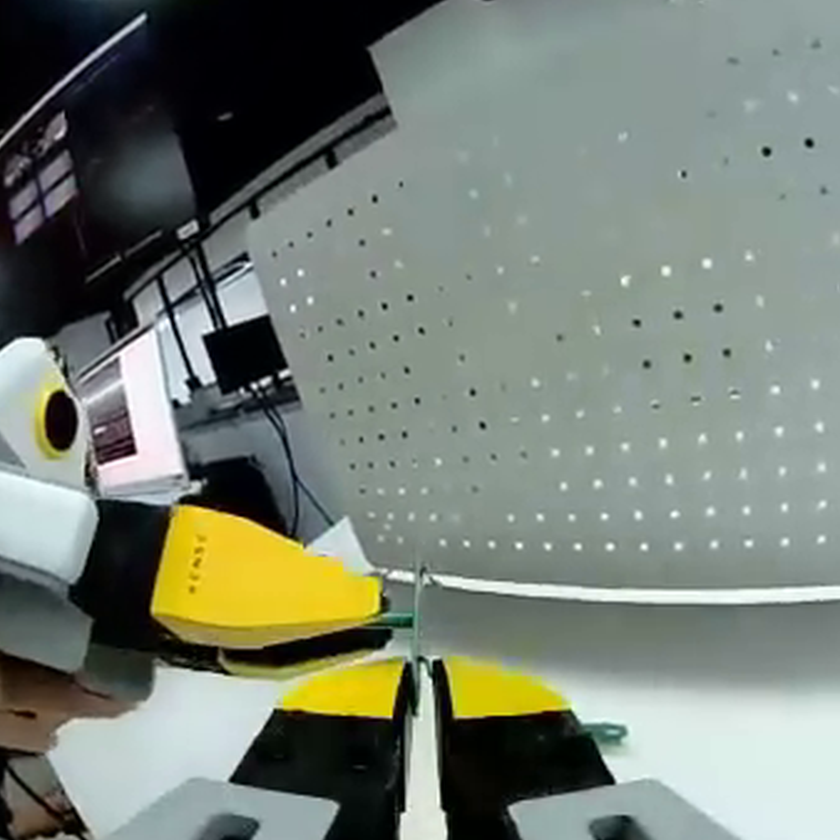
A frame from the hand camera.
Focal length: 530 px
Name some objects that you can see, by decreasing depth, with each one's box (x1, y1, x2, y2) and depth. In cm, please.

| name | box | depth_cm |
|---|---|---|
| black monitor | [204, 316, 288, 395] | 286.8 |
| black monitor | [67, 80, 196, 276] | 55.2 |

